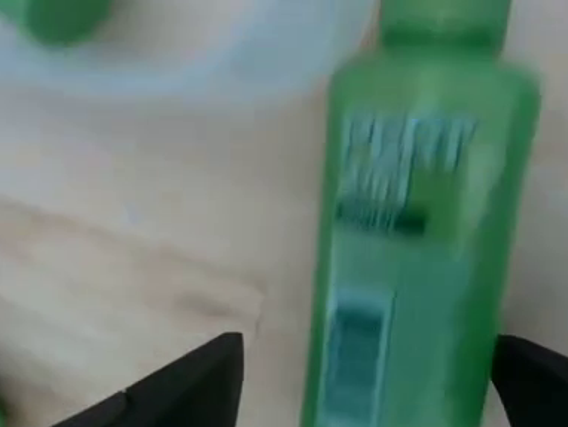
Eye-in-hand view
TCP to the green tube, side/vertical/depth components?
1. right 0.6 centimeters; up 2.7 centimeters; back 1.9 centimeters
2. right 0.6 centimeters; down 2.7 centimeters; back 1.9 centimeters
Answer: 1
